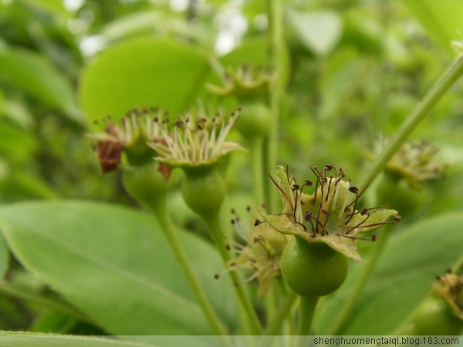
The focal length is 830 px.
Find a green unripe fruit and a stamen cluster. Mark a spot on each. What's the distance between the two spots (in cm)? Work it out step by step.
Green unripe fruit: pixel (312, 267), depth ~ 8.9 cm
Stamen cluster: pixel (326, 210), depth ~ 9.1 cm
Difference across the image ~ 0.6 cm
Depth difference = 9.1 - 8.9 = 0.2 cm
Straight-line distance = sqrt(difference across the image**2 + depth difference**2) = sqrt(0.6**2 + 0.2**2) = 0.6 cm
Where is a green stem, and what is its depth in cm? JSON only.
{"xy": [186, 267], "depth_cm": 11.2}
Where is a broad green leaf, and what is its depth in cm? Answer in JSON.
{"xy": [143, 78], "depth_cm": 14.9}
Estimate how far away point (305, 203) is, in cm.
9.3
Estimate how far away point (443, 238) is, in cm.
13.3
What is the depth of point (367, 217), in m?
0.091
